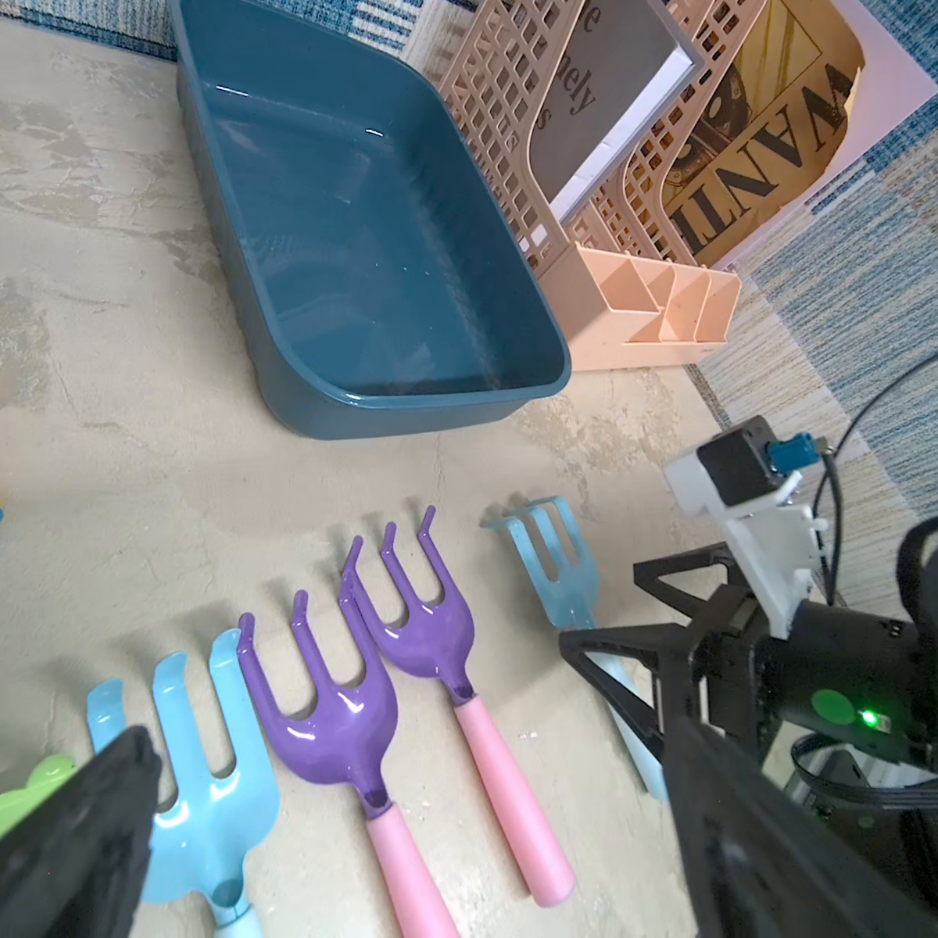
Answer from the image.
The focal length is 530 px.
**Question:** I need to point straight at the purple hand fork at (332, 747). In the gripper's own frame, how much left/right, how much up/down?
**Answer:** 4.6cm to the left, 15.3cm down

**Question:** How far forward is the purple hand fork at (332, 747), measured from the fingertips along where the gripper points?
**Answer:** 11.1cm

